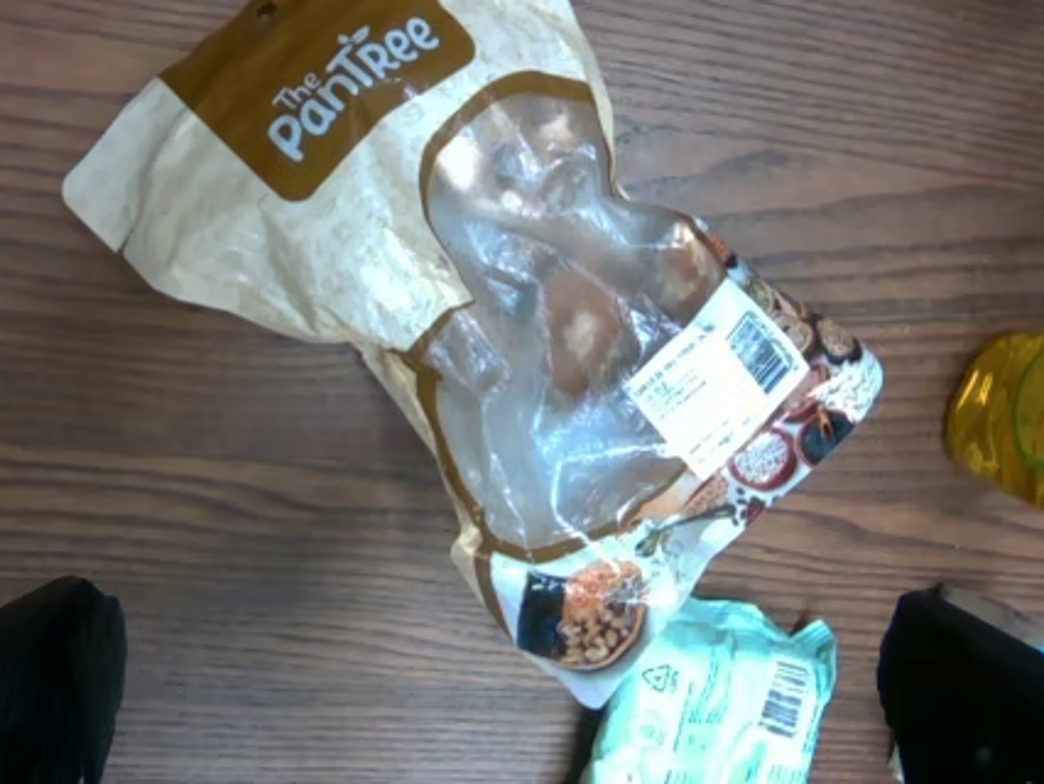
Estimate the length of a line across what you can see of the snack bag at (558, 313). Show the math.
Actual size ≈ 21.1 cm
Opposite edges: (245, 8), (761, 511)
Size in pixels = √((761 - 245)² + (511 - 8)²) = 721 px
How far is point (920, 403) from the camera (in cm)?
28.8
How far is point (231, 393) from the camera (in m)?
0.25
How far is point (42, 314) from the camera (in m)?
0.24
